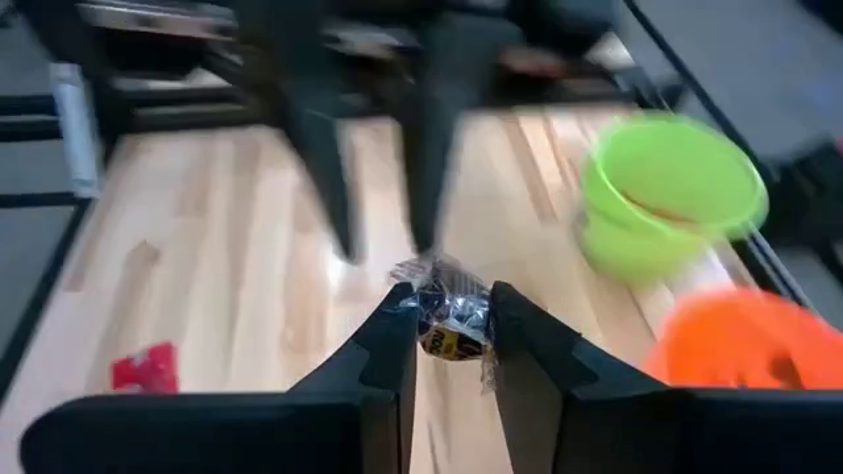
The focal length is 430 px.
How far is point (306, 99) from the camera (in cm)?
12.6
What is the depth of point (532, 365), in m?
0.071
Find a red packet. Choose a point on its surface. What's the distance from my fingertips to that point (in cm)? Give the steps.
Where the fingertips would meet: pixel (459, 309), depth ≈ 10.9 cm
Red packet: pixel (145, 373), depth ≈ 38.3 cm
Forward = object depth − fingertip depth = 38.3 − 10.9 = 27.4 cm
Right of the fingertips ≈ -25.7 cm
Down from the fingertips ≈ 10.5 cm
Straight-line distance = √(forward² + right² + down²) = √(27.4² + (-25.7)² + 10.5²) = 39.0 cm
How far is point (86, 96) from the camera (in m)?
0.508
